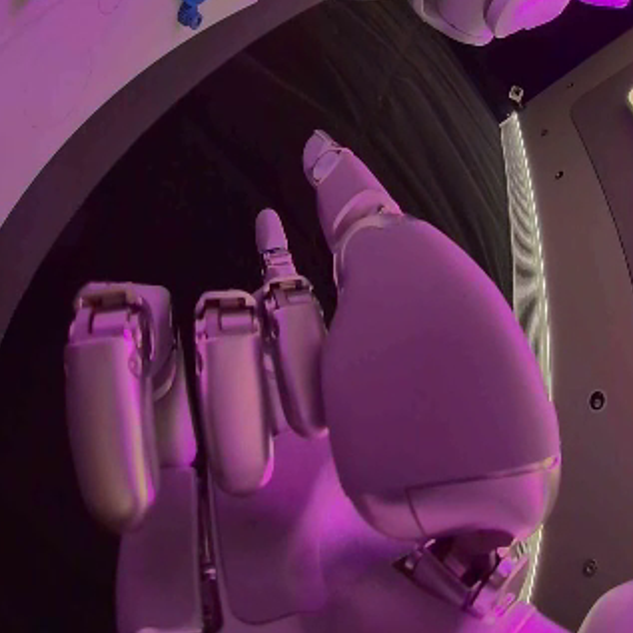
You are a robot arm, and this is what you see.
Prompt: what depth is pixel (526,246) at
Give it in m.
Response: roughly 1.48 meters

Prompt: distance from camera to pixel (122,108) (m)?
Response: roughly 0.21 meters

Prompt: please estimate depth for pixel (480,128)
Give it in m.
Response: roughly 1.80 meters

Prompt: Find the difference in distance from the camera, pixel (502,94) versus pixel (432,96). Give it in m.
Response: roughly 0.75 meters

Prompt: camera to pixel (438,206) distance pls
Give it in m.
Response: roughly 1.08 meters

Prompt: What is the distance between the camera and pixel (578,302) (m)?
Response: roughly 1.03 meters

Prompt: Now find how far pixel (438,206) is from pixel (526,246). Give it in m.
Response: roughly 0.99 meters

